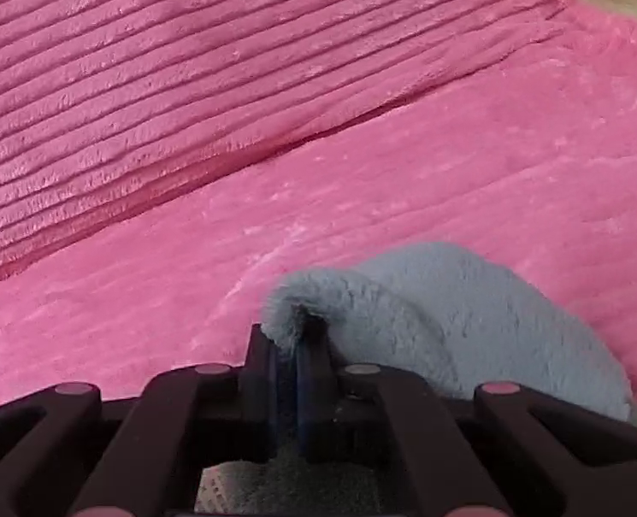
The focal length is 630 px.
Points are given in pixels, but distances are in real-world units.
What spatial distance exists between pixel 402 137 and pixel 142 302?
23.0 cm

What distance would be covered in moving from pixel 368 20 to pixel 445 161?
0.184m

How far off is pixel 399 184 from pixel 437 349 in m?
0.295

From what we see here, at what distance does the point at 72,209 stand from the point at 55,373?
19.0 cm

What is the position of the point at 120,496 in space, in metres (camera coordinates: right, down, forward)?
(-0.020, 0.026, 0.062)

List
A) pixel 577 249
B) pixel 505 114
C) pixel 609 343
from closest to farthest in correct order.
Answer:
1. pixel 609 343
2. pixel 577 249
3. pixel 505 114

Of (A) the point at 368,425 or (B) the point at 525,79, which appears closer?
(A) the point at 368,425

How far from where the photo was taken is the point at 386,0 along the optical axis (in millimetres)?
526

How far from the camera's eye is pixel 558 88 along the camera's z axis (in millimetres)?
455

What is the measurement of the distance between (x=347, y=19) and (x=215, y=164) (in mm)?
170

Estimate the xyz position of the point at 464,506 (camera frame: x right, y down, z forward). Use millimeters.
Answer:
(15, 26, 62)

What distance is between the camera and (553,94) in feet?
1.479

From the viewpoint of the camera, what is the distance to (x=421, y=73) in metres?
0.535

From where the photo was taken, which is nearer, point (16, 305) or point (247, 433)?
point (247, 433)

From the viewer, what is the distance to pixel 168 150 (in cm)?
51.1

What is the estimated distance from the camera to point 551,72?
1.593 ft

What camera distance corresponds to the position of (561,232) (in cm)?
31.4

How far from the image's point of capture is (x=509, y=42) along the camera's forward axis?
53.9 centimetres

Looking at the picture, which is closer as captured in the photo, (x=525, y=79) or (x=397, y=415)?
(x=397, y=415)

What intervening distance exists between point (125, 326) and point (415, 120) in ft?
0.898

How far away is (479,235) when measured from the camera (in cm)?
34.2

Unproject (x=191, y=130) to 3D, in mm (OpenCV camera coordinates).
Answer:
(-104, -104, 509)

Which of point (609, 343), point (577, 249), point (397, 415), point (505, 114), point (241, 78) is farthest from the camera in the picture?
point (241, 78)
